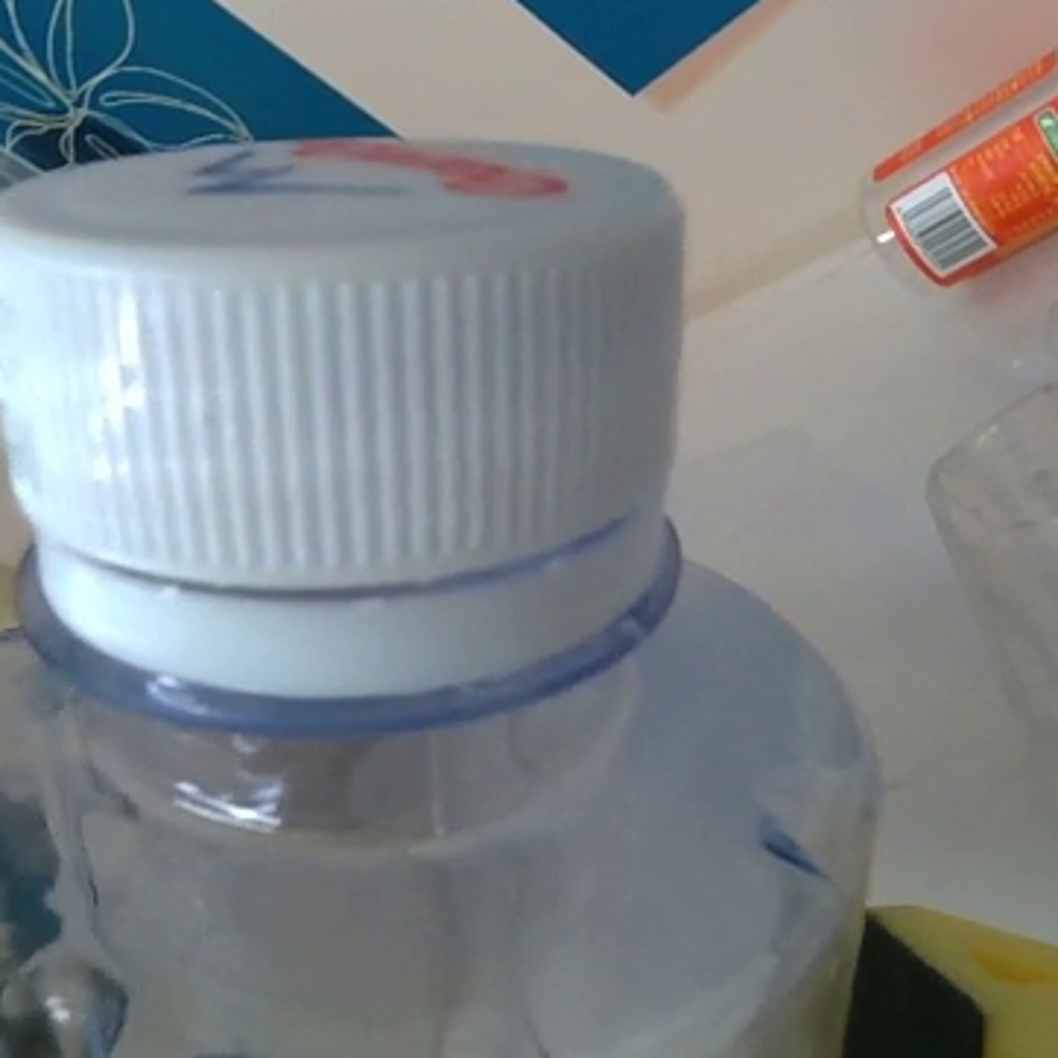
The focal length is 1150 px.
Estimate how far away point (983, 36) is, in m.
0.45
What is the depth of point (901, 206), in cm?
44.4
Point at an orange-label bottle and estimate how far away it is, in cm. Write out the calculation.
Location: (1044, 168)
Edge pixels: (978, 144), (1034, 241)
Size in pixels = √((1034 − 978)² + (241 − 144)²) = 112 px
Physical size ≈ 4.4 cm
Depth = focal length × physical size ÷ size in pixels = 1150 × 4.4 ÷ 112 = 45.2 cm
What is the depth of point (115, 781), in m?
0.07
